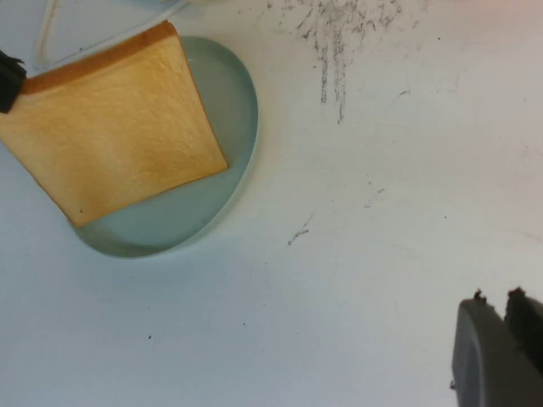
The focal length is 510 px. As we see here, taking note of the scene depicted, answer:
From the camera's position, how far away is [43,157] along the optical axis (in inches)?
12.93

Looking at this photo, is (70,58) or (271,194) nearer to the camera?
(271,194)

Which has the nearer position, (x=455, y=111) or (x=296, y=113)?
(x=455, y=111)

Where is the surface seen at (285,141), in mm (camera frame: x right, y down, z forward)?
(11, -45, 372)

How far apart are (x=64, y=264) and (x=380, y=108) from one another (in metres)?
0.282

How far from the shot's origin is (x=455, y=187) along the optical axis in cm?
30.7

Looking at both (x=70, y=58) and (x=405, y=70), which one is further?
(x=70, y=58)

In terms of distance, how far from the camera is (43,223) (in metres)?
0.456

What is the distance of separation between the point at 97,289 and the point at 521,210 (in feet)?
1.011

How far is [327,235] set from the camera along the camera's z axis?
0.334 meters

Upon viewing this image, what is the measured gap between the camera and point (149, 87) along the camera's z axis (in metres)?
0.311

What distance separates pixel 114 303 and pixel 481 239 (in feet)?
0.874

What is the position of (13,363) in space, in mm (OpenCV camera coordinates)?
(-206, 128, 421)

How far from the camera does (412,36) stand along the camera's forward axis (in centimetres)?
35.3

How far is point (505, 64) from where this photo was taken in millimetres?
318

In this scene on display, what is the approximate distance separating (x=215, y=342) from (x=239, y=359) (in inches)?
0.87

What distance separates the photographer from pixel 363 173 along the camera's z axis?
337 mm

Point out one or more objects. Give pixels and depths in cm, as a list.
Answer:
- plate [188,220]: 37.8 cm
